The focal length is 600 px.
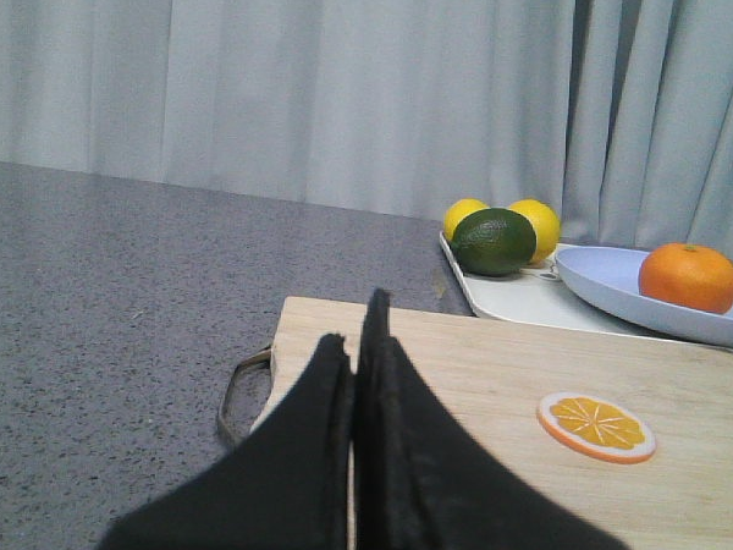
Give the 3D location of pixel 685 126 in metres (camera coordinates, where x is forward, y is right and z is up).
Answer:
(0.767, 0.410, 0.191)

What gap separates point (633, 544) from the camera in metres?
0.241

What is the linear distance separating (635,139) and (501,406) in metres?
0.583

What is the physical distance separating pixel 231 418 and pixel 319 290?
19.6 cm

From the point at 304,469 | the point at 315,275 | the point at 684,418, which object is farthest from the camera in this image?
the point at 315,275

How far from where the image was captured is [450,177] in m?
0.784

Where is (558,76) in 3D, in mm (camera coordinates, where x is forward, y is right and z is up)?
(723, 235, 242)

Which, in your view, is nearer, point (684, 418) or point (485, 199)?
point (684, 418)

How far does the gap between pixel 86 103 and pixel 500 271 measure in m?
0.534

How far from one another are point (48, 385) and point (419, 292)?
0.975 ft

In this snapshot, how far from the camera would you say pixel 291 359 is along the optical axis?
33.7cm

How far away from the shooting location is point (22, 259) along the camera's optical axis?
46.5cm

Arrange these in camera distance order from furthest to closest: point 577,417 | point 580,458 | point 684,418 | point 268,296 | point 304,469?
point 268,296, point 684,418, point 577,417, point 580,458, point 304,469

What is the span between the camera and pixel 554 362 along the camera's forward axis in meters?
0.386

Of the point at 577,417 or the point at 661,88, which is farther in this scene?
the point at 661,88

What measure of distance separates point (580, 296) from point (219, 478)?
49.1cm

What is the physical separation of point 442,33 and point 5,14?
51.5 cm

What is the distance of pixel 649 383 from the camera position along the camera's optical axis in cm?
37.8

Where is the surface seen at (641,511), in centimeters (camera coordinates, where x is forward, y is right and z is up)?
(25.9, 11.5, -9.9)

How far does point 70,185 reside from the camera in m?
0.700

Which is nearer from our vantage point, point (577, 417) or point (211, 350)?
point (577, 417)

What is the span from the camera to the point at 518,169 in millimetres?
785

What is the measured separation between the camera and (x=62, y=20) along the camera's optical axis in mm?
692
